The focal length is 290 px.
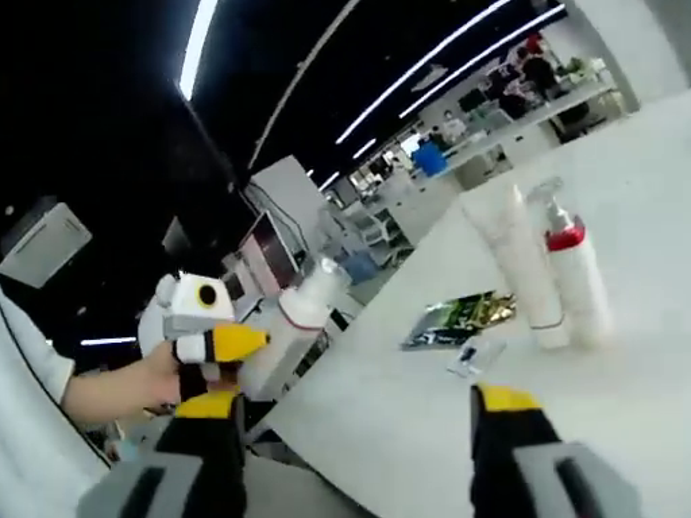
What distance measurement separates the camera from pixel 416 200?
9.558 feet

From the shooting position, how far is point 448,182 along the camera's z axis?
105.75 inches

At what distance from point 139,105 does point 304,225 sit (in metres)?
3.350

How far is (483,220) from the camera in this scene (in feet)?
0.761

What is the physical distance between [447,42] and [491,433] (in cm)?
512.6

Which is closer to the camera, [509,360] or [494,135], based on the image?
[509,360]

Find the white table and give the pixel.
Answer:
[684, 389]

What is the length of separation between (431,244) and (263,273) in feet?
1.808

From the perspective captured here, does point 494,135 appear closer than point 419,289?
No

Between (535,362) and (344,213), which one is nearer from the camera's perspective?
(535,362)

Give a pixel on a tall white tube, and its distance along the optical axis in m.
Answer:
[516,265], 0.226 m

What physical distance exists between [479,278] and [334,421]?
0.356 metres

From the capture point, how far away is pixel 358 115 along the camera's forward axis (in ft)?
15.943

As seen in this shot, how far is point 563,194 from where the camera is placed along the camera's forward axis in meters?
0.487

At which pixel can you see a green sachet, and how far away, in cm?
(459,317), 41.8 cm

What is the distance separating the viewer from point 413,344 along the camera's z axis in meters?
0.447

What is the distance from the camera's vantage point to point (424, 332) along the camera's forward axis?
1.493ft

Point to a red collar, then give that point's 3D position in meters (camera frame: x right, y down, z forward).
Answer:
(566, 236), at (0.175, -0.019, 0.175)

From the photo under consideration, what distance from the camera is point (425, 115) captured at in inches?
190.61

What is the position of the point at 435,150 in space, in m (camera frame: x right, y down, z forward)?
(0.962, -1.185, 2.806)

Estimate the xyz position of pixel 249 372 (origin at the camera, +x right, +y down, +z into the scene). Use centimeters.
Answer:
(-6.9, 8.1, 18.2)

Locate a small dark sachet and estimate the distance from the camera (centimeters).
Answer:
(474, 354), 32.3 centimeters
